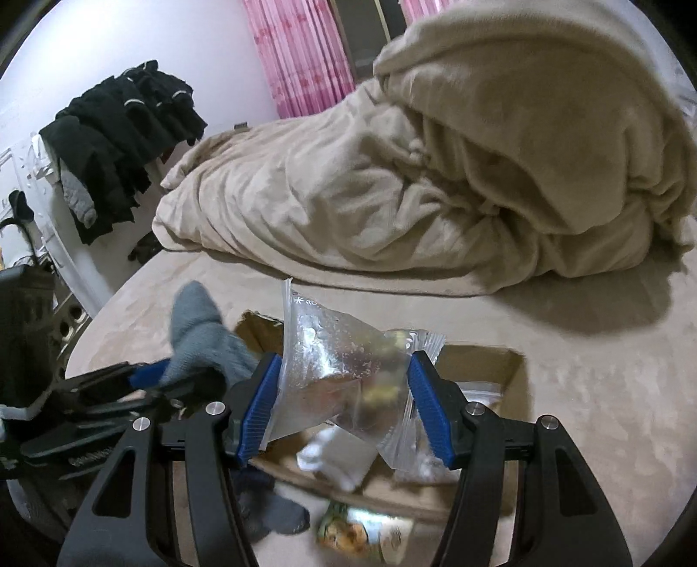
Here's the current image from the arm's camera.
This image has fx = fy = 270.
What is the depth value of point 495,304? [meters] 0.28 m.
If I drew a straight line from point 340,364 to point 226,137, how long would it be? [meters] 0.85 m.
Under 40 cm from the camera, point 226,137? No.
